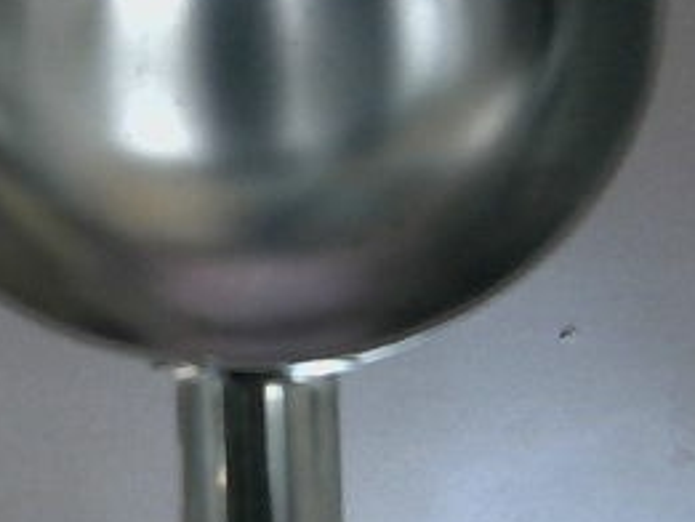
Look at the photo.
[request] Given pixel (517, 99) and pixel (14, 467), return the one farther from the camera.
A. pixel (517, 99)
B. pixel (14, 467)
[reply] B. pixel (14, 467)
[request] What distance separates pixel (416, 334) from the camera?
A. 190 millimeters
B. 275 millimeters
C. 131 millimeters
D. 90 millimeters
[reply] C. 131 millimeters
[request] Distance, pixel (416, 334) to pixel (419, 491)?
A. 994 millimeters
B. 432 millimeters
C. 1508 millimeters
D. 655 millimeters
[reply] B. 432 millimeters
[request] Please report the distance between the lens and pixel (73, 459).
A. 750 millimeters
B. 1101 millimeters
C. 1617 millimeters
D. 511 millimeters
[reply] D. 511 millimeters
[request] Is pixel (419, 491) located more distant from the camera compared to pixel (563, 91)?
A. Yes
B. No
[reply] A. Yes
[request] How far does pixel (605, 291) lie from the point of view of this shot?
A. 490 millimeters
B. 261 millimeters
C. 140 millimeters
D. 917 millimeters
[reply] A. 490 millimeters
